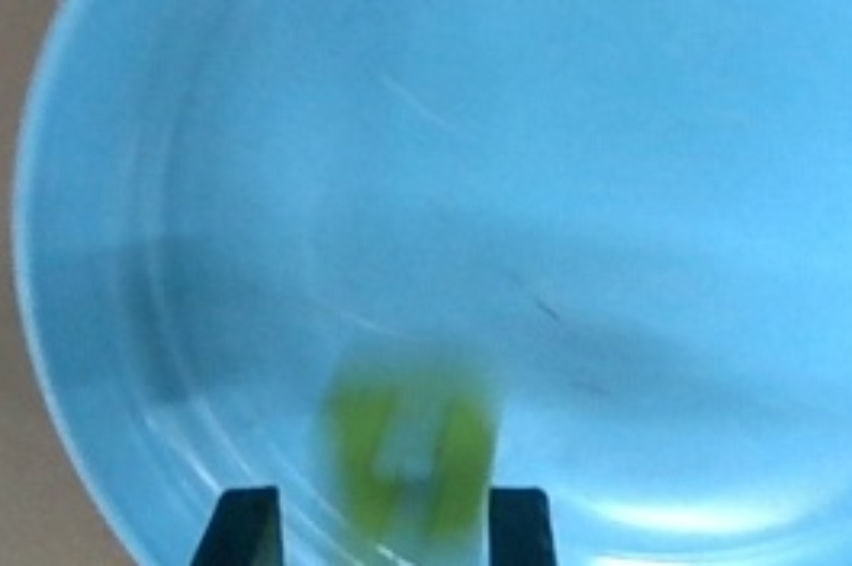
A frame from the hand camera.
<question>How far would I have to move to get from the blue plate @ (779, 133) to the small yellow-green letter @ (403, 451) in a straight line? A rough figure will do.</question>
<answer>9 centimetres</answer>
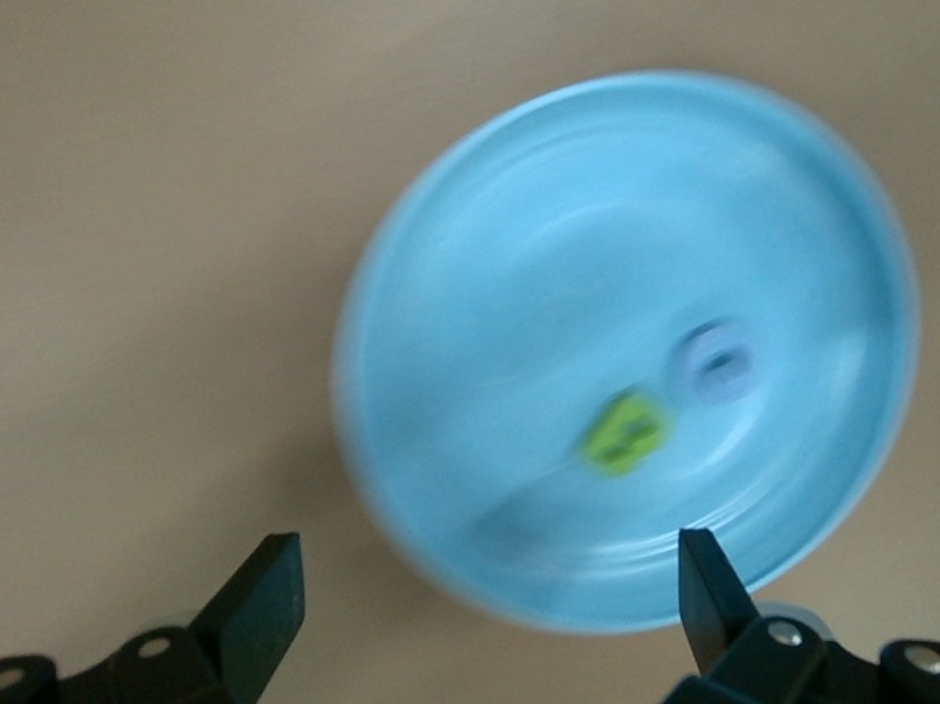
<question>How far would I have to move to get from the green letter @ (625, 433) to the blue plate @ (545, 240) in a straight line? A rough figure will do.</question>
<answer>8 centimetres</answer>
